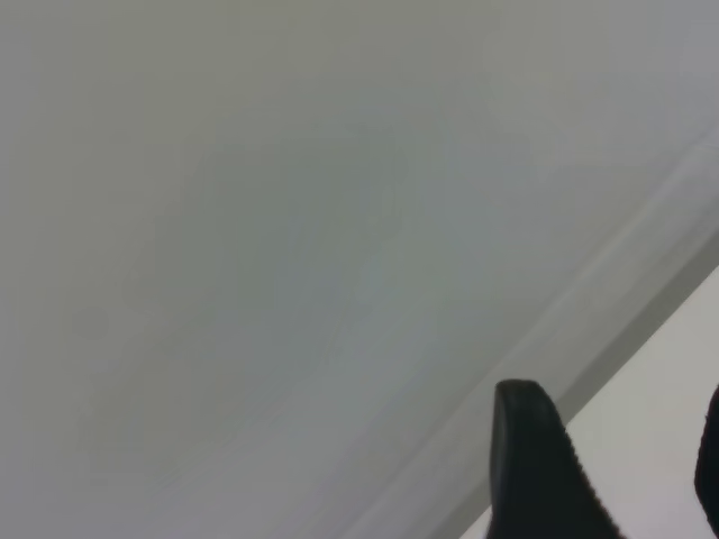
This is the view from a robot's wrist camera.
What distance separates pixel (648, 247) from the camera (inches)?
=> Close to 22.9 inches.
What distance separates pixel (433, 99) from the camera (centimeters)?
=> Depth: 42.9 centimeters.
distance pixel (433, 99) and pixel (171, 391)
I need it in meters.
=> Roughly 0.239 meters in a straight line.
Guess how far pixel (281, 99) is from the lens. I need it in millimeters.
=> It's about 385 millimeters away.
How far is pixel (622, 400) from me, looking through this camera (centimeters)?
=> Maybe 56.4 centimeters.
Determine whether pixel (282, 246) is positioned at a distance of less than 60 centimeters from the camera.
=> yes
